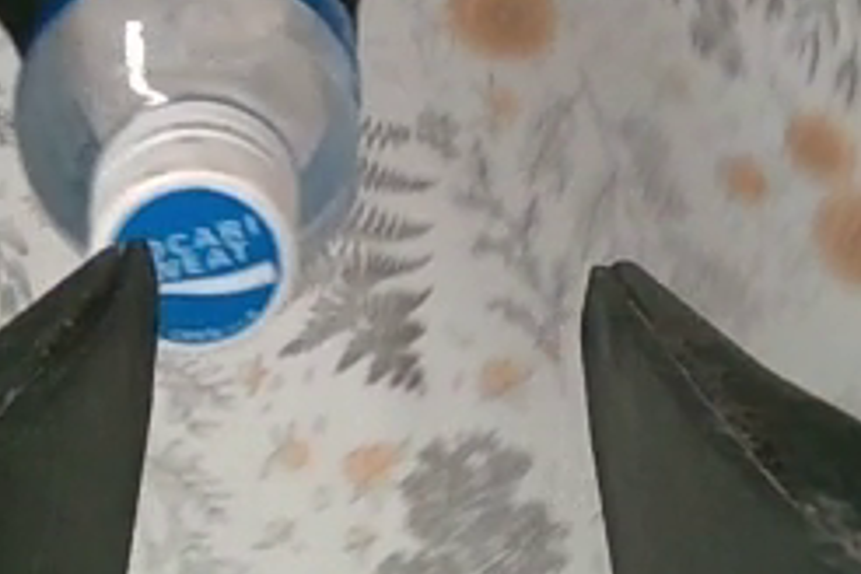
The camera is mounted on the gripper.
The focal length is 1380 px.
Would the bottle @ 187,106 get closer to the centre if the camera's view shifted left?
Answer:
yes
With columns numbered from the left edge, is the column shift that would bring the bottle @ 187,106 to the centre positive or negative?
Answer:
positive
Would a gripper starting at the left edge of the image have less or more risk of hitting the white cap @ 194,183 than one at the right edge?
Answer:
more
